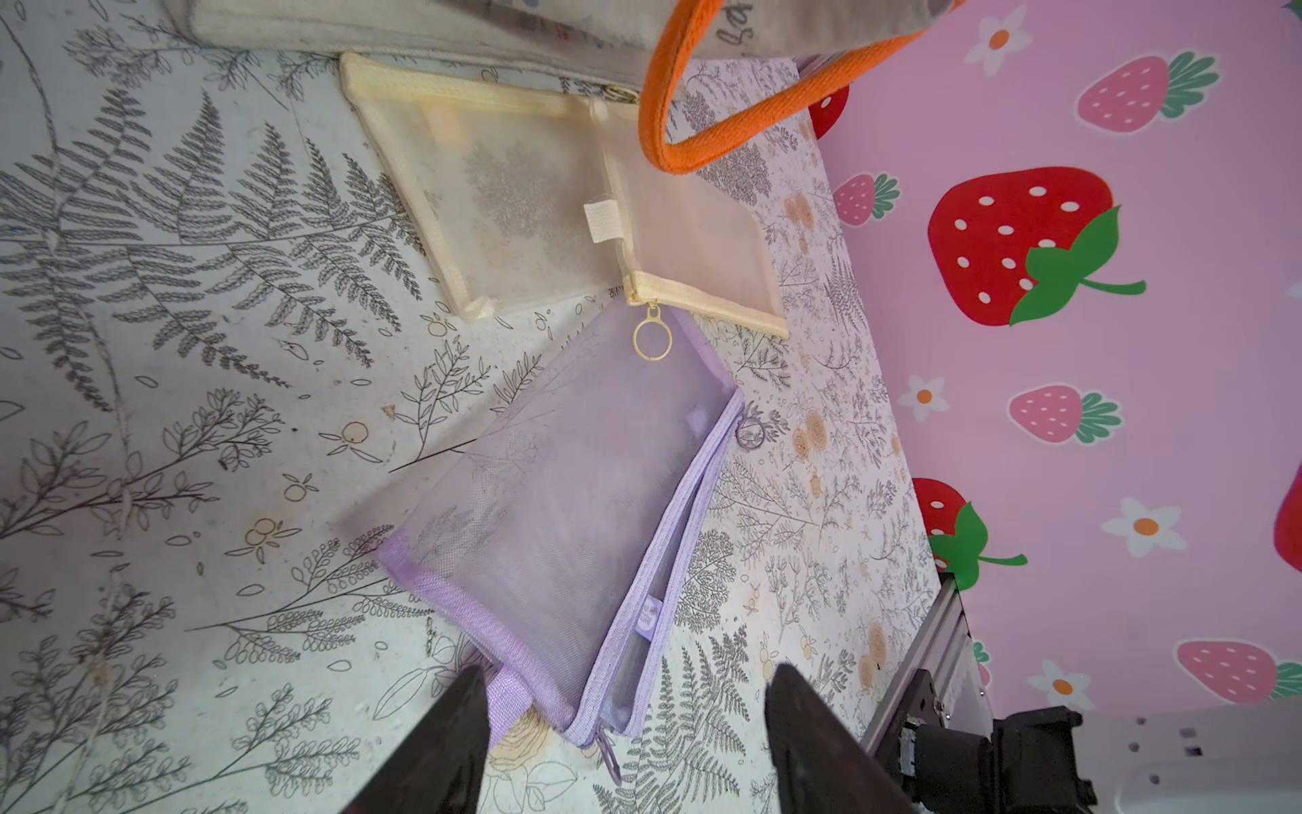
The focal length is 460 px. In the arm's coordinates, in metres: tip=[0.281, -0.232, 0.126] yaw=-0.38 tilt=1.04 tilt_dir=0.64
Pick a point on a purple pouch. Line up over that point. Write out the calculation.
Purple pouch: at (563, 506)
Where the gripper would land: (435, 645)
Offset right in the image ≈ 0.054 m
Offset up in the image ≈ 0.057 m
Image right, in the arm's axes = (cos(yaw), sin(yaw)) = (cos(-0.38), sin(-0.38)) = (0.929, -0.371)
Image up, in the arm's axes = (-sin(yaw), cos(yaw)) = (0.371, 0.929)
Move = offset right · image right + offset up · image up = 0.054 · (0.929, -0.371) + 0.057 · (0.371, 0.929) = (0.071, 0.033) m
New position = tip + move = (0.281, -0.232) + (0.071, 0.033) = (0.352, -0.199) m
Length of the move = √(0.071² + 0.033²) = 0.078 m
Already lined up (within 0.02 m)? 0.078 ≥ 0.02, so no
